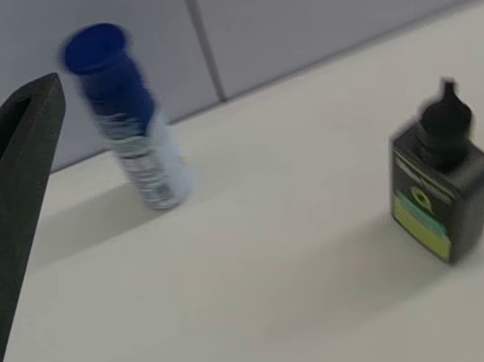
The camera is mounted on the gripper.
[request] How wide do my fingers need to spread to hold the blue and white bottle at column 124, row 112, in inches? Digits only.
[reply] 1.8
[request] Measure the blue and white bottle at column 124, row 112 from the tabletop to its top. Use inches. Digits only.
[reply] 7.1
